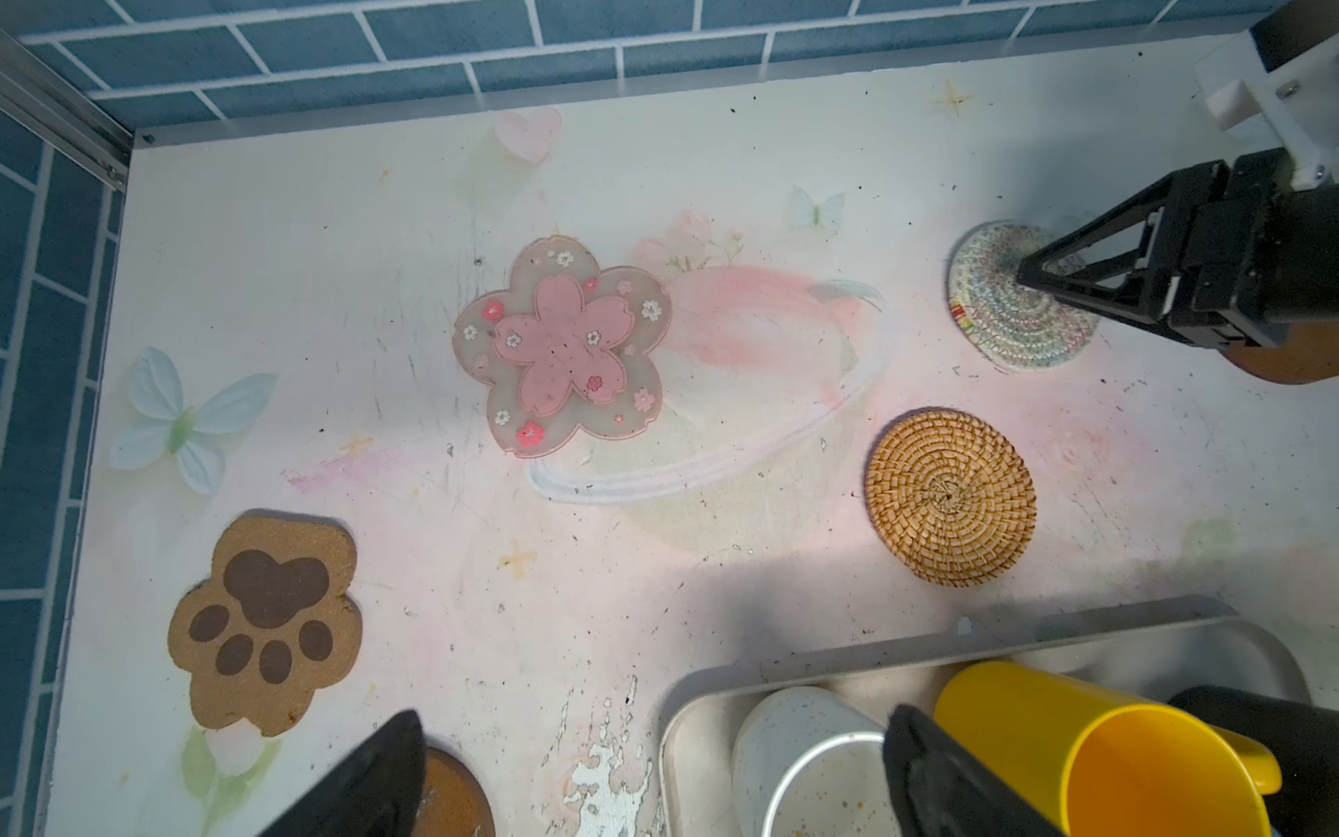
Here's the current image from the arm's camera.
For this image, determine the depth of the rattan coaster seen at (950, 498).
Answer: About 30.5 cm.
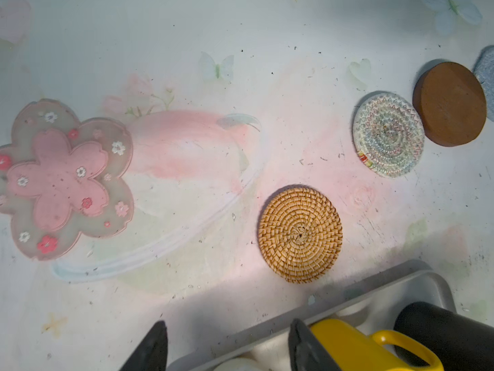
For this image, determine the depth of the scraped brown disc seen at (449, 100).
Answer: About 31.5 cm.
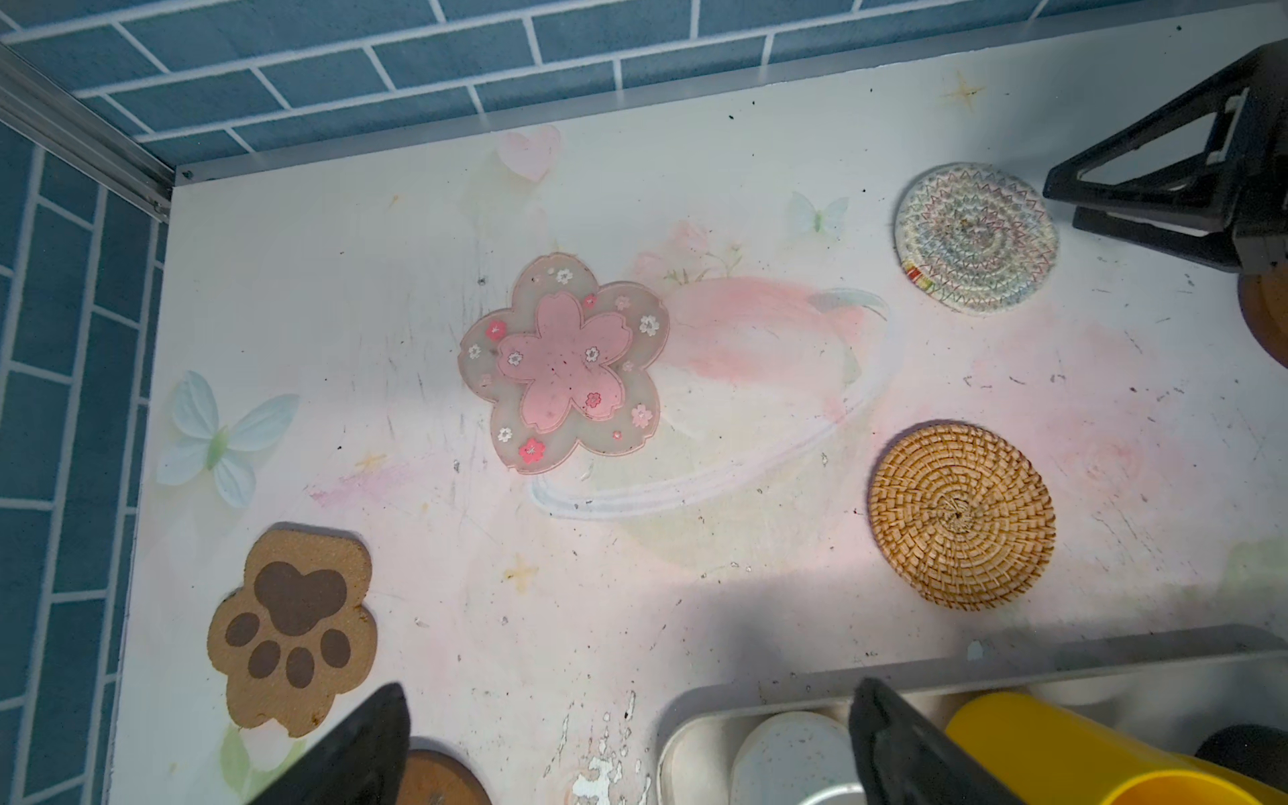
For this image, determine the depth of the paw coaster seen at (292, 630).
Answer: About 30.6 cm.
